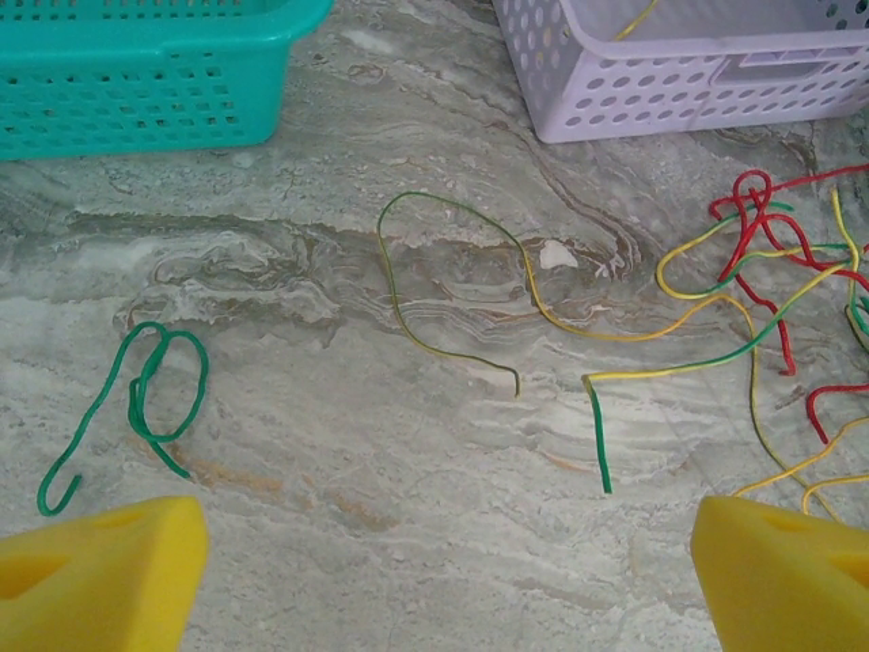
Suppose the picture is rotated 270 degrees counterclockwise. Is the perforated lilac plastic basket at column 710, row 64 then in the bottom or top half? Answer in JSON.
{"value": "bottom"}
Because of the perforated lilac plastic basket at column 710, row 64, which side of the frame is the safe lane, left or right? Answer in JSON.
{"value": "left"}
